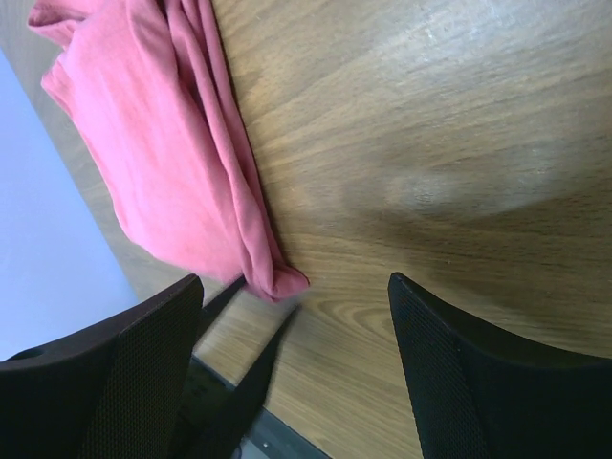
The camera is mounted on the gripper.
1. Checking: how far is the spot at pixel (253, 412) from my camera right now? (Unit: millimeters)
From the viewpoint of this photo, the spot at pixel (253, 412) is 208 millimeters away.
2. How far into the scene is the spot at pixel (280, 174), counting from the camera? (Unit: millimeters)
The distance from the camera to the spot at pixel (280, 174) is 199 millimeters.
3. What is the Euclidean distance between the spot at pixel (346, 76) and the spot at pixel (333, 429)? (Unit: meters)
The direct distance between the spot at pixel (346, 76) and the spot at pixel (333, 429) works out to 0.28 meters.
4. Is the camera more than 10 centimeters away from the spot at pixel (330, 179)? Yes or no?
Yes
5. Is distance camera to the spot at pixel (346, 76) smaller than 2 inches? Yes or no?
No
